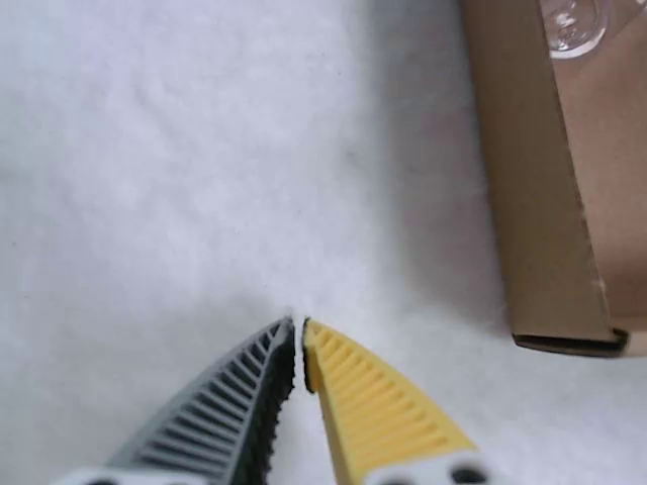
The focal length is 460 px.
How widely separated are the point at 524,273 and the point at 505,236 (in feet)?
0.057

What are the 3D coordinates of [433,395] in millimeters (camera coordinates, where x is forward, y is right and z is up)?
(155, 37, -52)

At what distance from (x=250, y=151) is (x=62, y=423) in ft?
0.368

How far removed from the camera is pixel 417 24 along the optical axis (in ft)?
0.570

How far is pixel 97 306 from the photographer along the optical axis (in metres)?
0.158

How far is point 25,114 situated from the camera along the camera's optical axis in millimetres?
166

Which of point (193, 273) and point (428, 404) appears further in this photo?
point (193, 273)

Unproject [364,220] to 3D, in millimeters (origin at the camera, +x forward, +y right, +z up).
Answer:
(164, 15, 8)

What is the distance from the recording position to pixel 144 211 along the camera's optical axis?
0.164m

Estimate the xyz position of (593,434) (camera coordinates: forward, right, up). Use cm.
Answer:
(15.2, 9.0, -6.4)

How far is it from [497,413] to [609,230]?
74mm

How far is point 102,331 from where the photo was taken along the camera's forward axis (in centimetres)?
15.7

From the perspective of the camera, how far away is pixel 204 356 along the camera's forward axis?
15.6cm

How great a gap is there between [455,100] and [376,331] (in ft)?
0.295

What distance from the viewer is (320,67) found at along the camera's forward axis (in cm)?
17.2

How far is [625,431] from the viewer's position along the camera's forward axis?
0.498ft

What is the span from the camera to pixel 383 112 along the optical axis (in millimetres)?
169

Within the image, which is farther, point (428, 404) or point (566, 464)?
point (566, 464)

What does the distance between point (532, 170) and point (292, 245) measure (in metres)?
0.080

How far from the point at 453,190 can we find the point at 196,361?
0.109 metres

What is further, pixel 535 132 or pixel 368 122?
pixel 368 122
